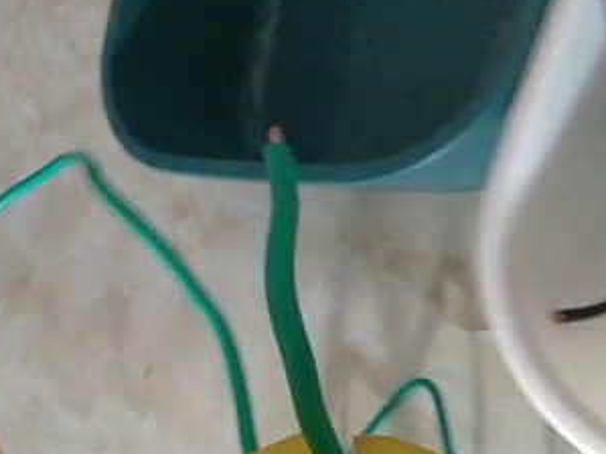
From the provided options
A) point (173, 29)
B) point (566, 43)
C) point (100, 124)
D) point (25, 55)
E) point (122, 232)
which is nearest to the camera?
point (566, 43)

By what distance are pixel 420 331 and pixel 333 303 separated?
3.6cm

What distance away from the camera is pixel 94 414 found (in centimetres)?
34.8

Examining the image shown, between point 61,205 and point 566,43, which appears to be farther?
point 61,205

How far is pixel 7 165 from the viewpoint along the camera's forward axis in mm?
431

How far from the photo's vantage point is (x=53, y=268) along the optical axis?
38.6 cm

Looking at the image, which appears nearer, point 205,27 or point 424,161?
point 424,161

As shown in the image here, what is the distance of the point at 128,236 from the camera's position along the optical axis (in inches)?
14.02

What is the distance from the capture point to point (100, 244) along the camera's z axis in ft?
1.206

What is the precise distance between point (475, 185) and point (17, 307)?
0.259 metres

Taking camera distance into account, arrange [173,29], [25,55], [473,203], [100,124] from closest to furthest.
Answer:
1. [473,203]
2. [173,29]
3. [100,124]
4. [25,55]

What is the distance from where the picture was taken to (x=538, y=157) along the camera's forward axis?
0.177 meters

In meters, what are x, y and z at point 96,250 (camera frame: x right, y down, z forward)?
(-0.094, 0.010, 0.368)

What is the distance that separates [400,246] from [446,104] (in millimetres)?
50

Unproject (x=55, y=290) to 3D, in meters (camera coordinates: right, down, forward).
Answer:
(-0.116, 0.030, 0.382)

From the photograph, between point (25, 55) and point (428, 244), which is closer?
point (428, 244)

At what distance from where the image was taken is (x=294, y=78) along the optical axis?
1.005 ft

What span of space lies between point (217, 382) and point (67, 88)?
187mm

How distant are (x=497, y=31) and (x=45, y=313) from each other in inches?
9.74

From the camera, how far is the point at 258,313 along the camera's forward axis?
300mm

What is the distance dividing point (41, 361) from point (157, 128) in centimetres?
15.8

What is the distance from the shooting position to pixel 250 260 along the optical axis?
1.011 ft

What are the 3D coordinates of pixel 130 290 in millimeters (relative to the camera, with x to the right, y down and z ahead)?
(-74, 27, 348)
